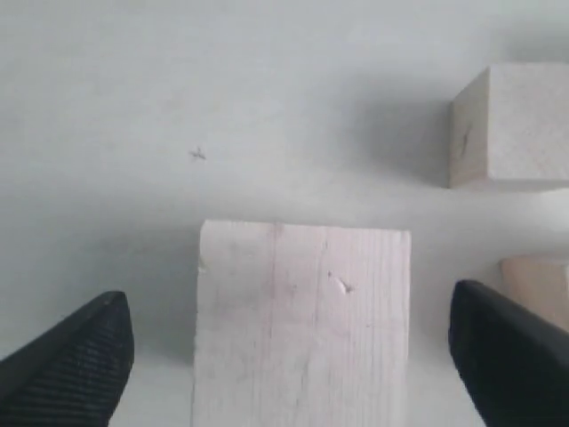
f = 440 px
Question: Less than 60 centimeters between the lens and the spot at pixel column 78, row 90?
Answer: yes

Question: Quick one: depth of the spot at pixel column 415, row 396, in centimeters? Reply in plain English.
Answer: The z-distance from the camera to the spot at pixel column 415, row 396 is 23.4 centimeters.

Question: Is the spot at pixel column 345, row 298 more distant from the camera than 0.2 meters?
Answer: no

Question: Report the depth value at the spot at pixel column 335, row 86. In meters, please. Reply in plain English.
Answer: From where the picture was taken, the spot at pixel column 335, row 86 is about 0.246 meters away.

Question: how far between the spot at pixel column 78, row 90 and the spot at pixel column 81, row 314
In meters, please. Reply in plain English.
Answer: A straight line from the spot at pixel column 78, row 90 to the spot at pixel column 81, row 314 would be 0.191 meters long.

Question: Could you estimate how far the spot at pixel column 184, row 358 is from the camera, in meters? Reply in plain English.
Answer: In camera coordinates, the spot at pixel column 184, row 358 has a depth of 0.244 meters.

